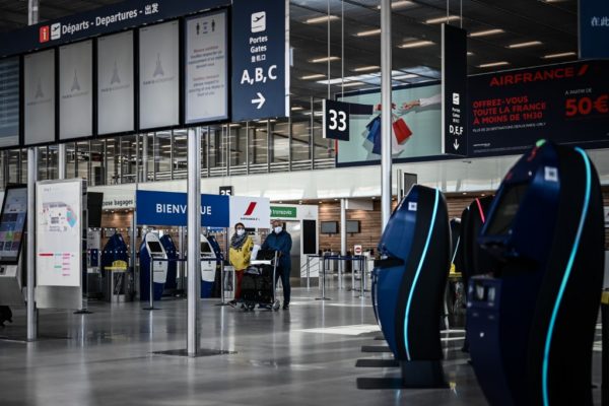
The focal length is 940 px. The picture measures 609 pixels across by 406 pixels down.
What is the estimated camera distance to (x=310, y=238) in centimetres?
2898

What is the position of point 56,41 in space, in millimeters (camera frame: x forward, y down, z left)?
(11250, -1942, 2977)

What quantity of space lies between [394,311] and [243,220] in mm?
14356

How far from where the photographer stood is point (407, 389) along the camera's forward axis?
23.9 ft

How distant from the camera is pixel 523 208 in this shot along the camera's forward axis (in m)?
4.20

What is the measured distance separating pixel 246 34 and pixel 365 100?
16.7m

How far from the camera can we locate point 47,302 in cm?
1118

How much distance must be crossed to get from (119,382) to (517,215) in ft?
15.0

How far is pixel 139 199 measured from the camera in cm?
1769

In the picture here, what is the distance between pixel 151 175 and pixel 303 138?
22.9 feet

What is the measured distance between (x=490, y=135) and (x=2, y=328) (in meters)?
13.8

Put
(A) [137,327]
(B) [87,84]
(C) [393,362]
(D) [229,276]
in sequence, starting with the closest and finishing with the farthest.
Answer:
(C) [393,362] < (B) [87,84] < (A) [137,327] < (D) [229,276]

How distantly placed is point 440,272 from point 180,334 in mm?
5866

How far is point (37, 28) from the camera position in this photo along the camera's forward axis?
37.6 ft

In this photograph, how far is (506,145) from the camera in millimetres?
23062

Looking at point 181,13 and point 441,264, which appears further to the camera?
point 181,13

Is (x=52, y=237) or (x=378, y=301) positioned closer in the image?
(x=378, y=301)

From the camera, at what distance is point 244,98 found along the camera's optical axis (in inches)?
366

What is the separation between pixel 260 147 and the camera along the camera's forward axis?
116 feet

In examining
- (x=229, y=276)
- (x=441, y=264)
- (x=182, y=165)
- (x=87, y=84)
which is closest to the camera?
(x=441, y=264)

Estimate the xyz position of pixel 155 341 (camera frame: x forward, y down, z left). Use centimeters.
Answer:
(1134, 168, 180)

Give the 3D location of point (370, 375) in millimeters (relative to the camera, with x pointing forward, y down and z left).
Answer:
(8211, 1506, -582)
